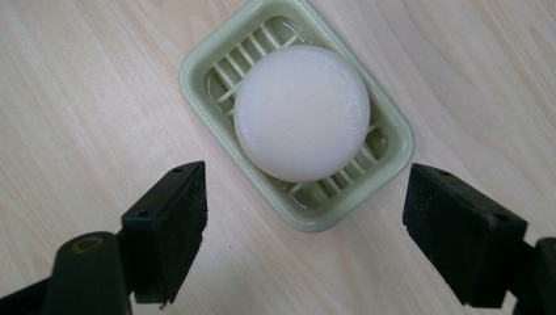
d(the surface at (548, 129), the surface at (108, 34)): 0.287 m
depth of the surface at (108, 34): 0.188 m
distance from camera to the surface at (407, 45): 0.177 m
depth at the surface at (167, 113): 0.188 m
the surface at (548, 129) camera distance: 0.174 m
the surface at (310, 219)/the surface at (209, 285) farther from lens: the surface at (209, 285)
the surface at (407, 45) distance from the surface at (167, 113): 0.160 m
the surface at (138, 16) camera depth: 0.187 m
